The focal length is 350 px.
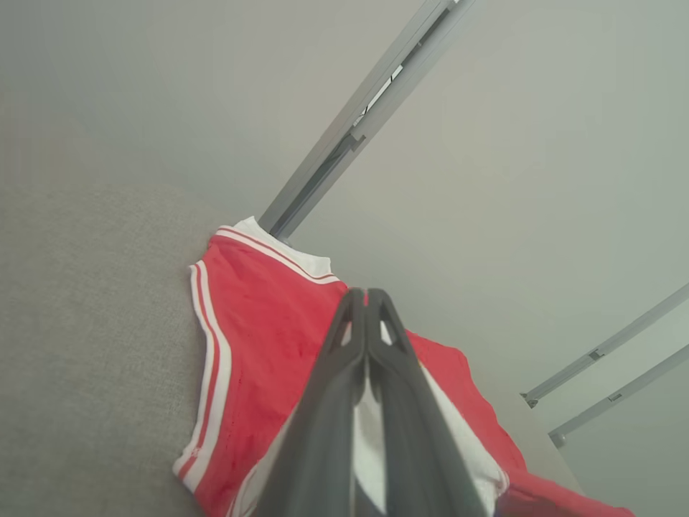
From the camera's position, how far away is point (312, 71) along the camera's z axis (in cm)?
56.5

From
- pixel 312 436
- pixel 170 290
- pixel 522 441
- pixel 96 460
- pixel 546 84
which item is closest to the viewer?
pixel 312 436

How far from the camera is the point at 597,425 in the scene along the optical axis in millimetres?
1017

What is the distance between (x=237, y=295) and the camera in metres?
0.30

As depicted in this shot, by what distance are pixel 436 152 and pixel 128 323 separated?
1.969 ft

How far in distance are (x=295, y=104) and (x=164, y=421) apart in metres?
0.53

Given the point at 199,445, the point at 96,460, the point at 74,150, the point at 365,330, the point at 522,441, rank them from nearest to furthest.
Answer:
the point at 365,330, the point at 96,460, the point at 199,445, the point at 74,150, the point at 522,441

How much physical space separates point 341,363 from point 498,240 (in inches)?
31.90

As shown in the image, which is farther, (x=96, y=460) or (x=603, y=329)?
(x=603, y=329)

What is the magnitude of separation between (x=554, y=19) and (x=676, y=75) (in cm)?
30.1

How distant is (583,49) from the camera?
57.8 cm

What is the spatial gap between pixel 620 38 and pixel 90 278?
840 millimetres

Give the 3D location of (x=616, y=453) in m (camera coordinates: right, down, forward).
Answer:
(0.822, 0.595, 0.998)

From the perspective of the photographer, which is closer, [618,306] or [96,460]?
[96,460]

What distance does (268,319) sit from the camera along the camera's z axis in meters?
0.30

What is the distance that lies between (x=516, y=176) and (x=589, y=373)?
0.77 meters

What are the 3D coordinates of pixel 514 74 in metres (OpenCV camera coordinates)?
(0.304, -0.330, 0.597)

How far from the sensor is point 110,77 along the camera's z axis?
0.54 metres

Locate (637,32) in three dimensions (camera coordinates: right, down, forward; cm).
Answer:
(52.5, -40.6, 56.3)

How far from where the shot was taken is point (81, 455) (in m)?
0.16

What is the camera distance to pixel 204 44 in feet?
1.74

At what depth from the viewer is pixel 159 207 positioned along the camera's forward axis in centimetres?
31.9
